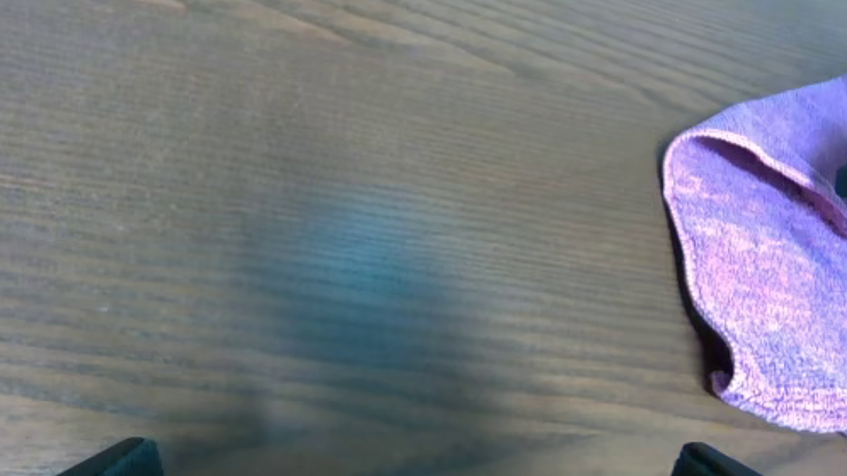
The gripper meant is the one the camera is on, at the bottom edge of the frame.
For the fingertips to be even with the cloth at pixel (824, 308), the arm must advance 159 millimeters.
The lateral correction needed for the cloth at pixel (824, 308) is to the right.
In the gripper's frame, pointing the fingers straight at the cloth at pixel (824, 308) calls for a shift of 199 millimeters to the right and 59 millimeters down.
